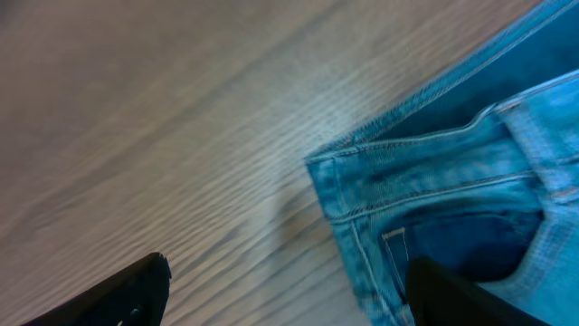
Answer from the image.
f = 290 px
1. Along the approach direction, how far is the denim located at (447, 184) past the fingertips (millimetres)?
roughly 57 mm
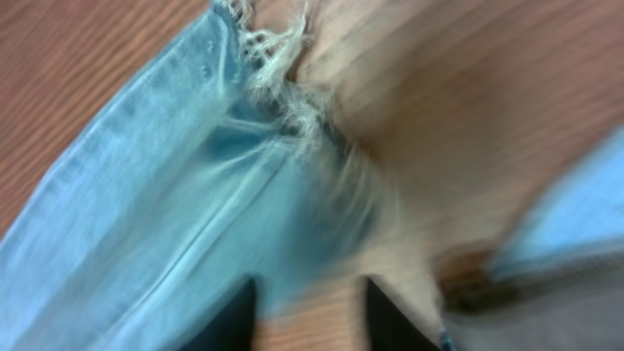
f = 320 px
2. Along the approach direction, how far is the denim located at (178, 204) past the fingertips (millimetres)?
roughly 88 mm
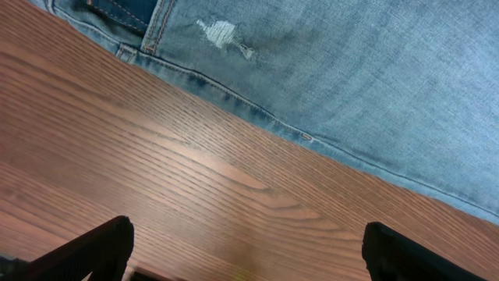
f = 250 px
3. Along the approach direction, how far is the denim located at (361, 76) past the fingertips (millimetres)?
roughly 128 mm
